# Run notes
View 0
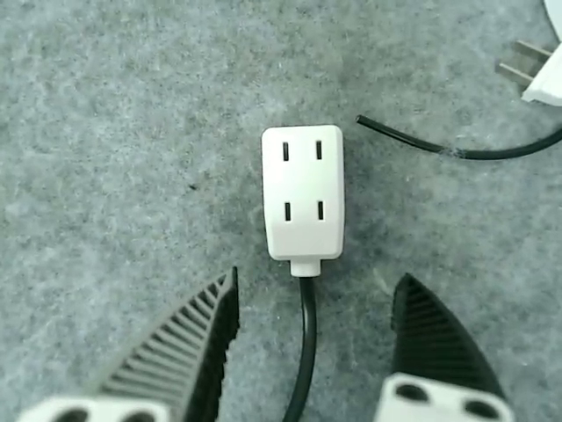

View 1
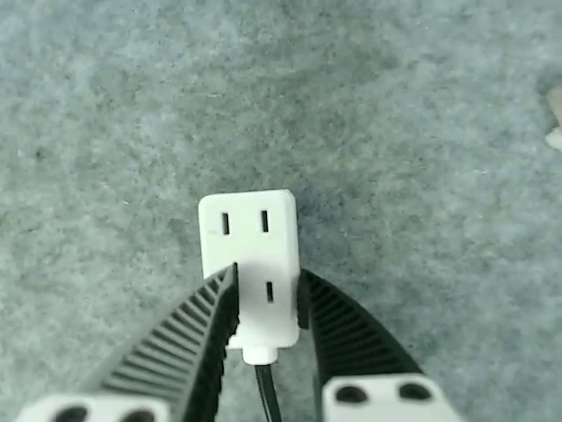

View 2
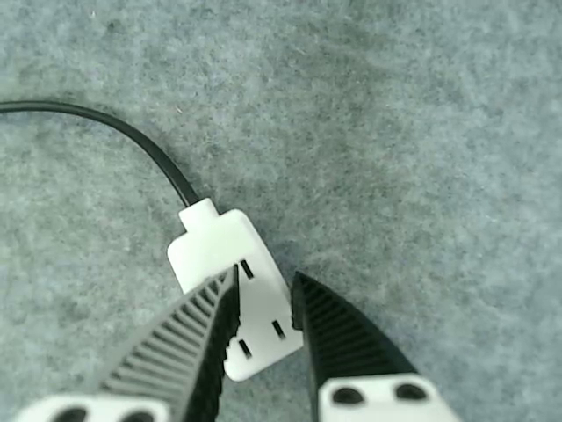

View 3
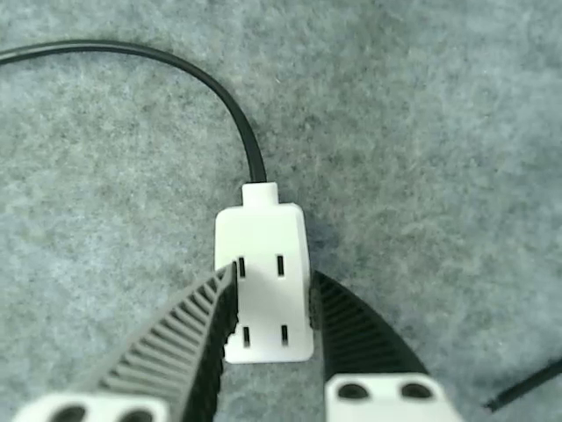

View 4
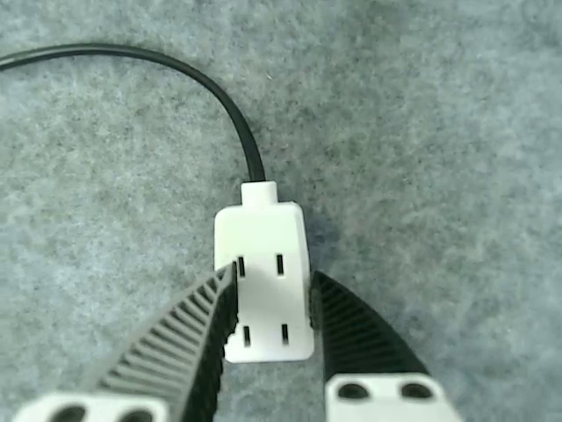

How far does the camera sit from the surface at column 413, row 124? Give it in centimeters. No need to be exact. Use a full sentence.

The z-distance from the camera to the surface at column 413, row 124 is 14 cm.

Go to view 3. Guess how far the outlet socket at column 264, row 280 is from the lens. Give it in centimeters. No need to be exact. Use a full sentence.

The estimated depth of the outlet socket at column 264, row 280 from the camera is 12 cm.

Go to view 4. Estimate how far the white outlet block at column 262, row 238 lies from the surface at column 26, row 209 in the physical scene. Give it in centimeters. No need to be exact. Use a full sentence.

The surface at column 26, row 209 and the white outlet block at column 262, row 238 are 8 cm apart.

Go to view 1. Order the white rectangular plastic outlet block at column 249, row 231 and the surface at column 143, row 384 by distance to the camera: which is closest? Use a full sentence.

Weighing the white rectangular plastic outlet block at column 249, row 231 against the surface at column 143, row 384 for camera distance, the nearer is the surface at column 143, row 384.

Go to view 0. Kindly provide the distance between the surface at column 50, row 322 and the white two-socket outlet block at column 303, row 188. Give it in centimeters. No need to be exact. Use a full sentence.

The vector from the surface at column 50, row 322 to the white two-socket outlet block at column 303, row 188 has a length of 11 cm.

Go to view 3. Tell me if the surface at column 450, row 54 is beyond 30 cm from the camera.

no

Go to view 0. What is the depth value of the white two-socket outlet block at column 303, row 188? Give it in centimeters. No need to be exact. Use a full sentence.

The white two-socket outlet block at column 303, row 188 has a depth from the camera of 14 cm.

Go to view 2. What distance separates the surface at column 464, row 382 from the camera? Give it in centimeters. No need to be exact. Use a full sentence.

In camera coordinates, the surface at column 464, row 382 has a depth of 16 cm.

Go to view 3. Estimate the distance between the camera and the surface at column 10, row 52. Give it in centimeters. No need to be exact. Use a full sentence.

The surface at column 10, row 52 appears at a camera distance of 13 cm.

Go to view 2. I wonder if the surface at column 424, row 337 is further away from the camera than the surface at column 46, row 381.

yes

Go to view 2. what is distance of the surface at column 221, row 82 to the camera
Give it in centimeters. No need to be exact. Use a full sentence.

Looking through the camera, the surface at column 221, row 82 is about 14 cm away.

